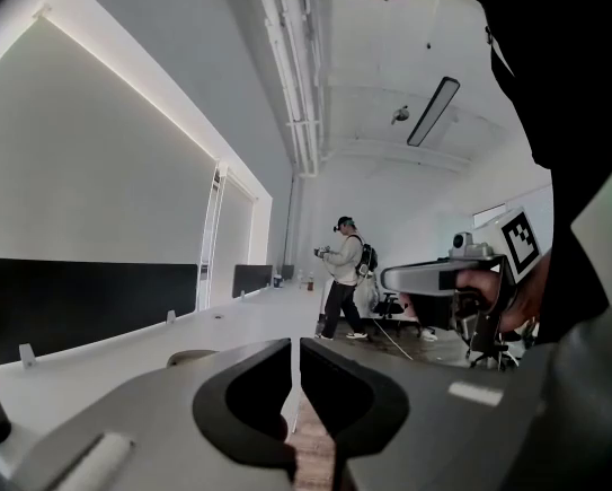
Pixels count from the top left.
Operator: depth from camera for point (357, 151)
Robot: Estimated at 3.376 metres.
Operator: Which is nearest the camera out of point (436, 219) and point (144, 303)?
Robot: Point (144, 303) sits closer.
Operator: Point (371, 213) is how far from the camera?
Robot: 3.343 metres.
Operator: How far apart are point (436, 219) and point (142, 245) in real space, point to point?
Robot: Around 4.510 metres, point to point.
Operator: If I'm looking through this camera, how far away is point (177, 252)?
Robot: About 0.819 metres.
Operator: How far off is point (142, 245) from whoever took this picture?
Robot: Its depth is about 0.588 metres.
Operator: In this picture, how far from the camera is point (139, 252)?
Robot: Looks like 0.570 metres.
